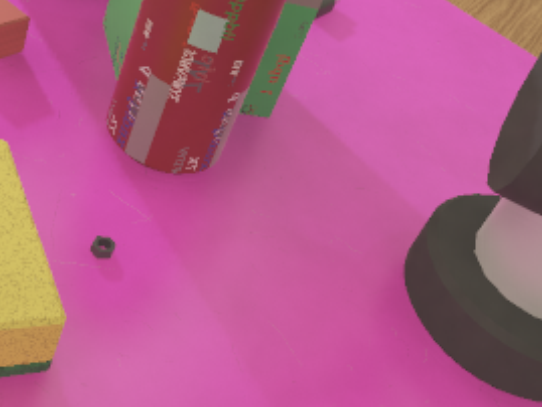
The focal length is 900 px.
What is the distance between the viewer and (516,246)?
0.429 m

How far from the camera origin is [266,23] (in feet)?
1.376

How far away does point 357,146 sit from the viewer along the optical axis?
55.6 cm

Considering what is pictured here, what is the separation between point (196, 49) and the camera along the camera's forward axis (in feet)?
1.367

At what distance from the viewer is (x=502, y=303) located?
1.429 feet

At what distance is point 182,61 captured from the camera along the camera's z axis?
422 millimetres

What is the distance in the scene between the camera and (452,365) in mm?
442

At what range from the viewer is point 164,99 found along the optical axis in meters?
0.436
